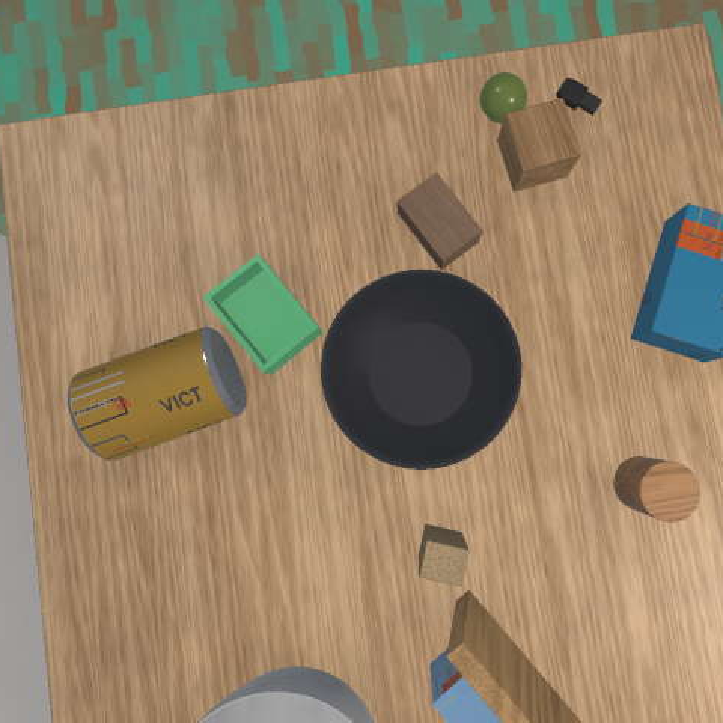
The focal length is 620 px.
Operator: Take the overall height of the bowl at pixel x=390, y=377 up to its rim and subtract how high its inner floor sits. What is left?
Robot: 0.055 meters.
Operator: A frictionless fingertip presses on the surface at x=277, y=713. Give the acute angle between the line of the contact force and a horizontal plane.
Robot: 90°.
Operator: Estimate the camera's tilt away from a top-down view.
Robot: 7°.
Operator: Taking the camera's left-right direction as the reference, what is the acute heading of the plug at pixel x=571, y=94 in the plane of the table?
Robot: 34°.
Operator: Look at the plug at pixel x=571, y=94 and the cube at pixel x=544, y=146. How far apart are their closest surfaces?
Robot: 0.022 meters.
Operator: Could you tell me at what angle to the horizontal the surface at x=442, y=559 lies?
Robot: 0°.
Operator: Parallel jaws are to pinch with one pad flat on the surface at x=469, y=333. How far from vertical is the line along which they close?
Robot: 48°.
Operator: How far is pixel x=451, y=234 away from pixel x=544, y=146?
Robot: 0.100 meters.
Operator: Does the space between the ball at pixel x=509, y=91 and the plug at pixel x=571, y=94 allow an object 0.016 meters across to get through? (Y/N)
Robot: Y.
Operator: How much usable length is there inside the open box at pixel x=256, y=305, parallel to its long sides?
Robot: 0.069 meters.
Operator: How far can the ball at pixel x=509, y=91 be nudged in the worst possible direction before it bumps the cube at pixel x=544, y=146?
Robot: 0.006 meters.
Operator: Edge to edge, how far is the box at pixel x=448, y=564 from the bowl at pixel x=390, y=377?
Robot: 0.049 meters.
